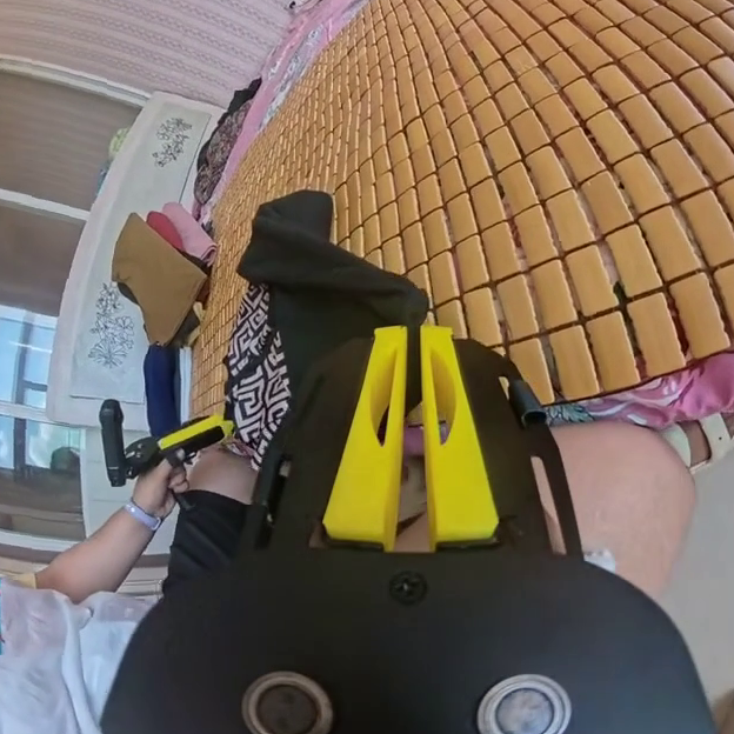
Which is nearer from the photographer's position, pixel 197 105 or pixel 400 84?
pixel 400 84

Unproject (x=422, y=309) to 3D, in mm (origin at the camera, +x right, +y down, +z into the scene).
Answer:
(39, -40, 229)

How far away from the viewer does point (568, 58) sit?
0.453 feet

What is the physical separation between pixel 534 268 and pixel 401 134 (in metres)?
0.210

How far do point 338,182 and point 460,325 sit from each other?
0.854 ft

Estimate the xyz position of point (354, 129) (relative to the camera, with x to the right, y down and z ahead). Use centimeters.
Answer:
(-2.4, -29.4, 34.8)

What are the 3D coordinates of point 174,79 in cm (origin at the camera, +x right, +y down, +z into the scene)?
(-117.4, -156.3, 125.5)

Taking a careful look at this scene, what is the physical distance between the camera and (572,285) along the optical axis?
15.1cm

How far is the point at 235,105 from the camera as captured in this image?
112.6 cm

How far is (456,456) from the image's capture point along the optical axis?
72 mm

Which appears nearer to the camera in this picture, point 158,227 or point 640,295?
point 640,295

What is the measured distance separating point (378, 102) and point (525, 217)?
0.276 m

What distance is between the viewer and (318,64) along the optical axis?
53.2 centimetres

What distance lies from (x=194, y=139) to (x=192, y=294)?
129.5 cm

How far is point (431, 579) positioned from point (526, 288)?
169mm

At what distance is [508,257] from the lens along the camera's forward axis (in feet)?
0.599

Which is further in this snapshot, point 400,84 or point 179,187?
point 179,187

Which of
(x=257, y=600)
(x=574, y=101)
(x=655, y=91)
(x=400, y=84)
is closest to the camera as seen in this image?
(x=257, y=600)

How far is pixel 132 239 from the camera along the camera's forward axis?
0.741 metres

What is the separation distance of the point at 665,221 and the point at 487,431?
14.9 centimetres

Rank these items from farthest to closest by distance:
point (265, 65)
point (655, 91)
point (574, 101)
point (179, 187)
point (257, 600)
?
point (179, 187), point (265, 65), point (574, 101), point (655, 91), point (257, 600)

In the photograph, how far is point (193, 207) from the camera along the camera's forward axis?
1333 mm

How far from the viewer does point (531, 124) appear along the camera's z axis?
0.167 metres
